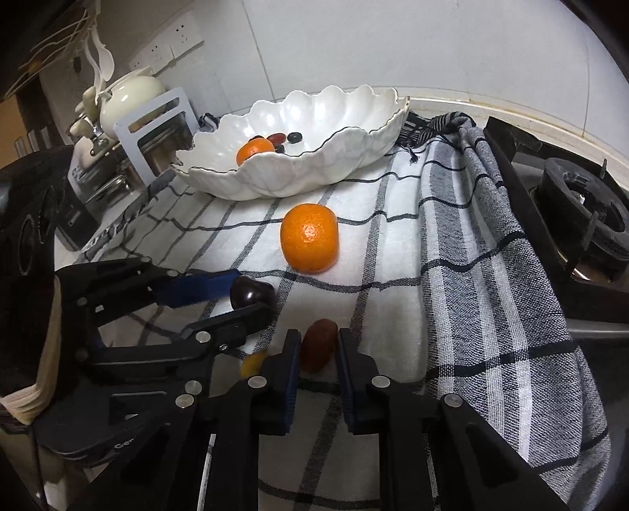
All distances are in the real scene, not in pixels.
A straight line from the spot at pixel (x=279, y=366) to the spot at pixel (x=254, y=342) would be 5.8 cm long.
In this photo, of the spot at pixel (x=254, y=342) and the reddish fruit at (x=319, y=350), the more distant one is the spot at pixel (x=254, y=342).
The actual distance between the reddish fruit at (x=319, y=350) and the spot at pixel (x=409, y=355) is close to 4.8 cm.
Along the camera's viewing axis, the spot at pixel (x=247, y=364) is 11.7 cm out.
